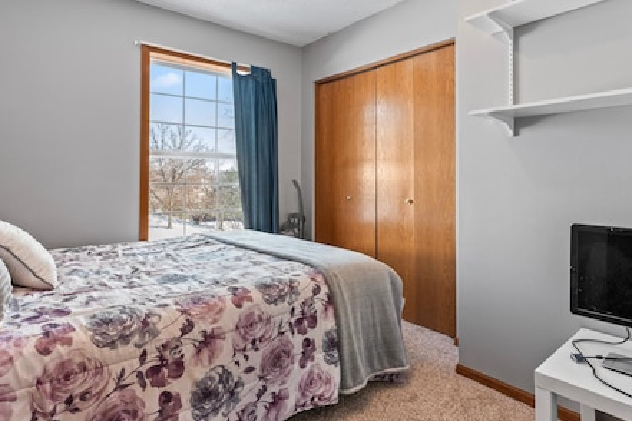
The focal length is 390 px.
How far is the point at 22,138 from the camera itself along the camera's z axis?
101 inches

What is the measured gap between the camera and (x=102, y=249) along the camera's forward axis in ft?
8.34

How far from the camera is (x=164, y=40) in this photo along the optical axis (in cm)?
305

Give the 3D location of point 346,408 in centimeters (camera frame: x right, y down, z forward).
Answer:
(15, 96, 197)

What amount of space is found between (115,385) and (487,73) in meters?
2.17

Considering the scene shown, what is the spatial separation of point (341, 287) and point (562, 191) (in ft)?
3.76

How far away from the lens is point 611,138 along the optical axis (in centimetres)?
161

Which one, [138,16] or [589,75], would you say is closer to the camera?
[589,75]

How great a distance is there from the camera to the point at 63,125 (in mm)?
2698

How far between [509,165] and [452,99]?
908mm

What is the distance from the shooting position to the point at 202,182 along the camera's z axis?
3499 mm

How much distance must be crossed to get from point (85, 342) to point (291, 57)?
3262 millimetres

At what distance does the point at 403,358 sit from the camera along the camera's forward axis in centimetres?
213

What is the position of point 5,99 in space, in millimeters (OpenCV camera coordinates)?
(-1978, -719, 2497)

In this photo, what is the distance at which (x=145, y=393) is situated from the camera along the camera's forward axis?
1.40 meters

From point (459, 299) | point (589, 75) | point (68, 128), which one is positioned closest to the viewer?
point (589, 75)

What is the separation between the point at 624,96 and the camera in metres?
1.42

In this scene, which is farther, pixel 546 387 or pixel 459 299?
pixel 459 299

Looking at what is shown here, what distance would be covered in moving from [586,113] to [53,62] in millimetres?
3208

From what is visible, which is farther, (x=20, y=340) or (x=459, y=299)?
(x=459, y=299)

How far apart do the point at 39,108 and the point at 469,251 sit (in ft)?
9.51

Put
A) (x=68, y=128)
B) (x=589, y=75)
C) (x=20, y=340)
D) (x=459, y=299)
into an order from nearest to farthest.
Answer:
1. (x=20, y=340)
2. (x=589, y=75)
3. (x=459, y=299)
4. (x=68, y=128)

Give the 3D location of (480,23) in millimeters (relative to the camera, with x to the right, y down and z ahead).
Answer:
(843, -956, 1872)
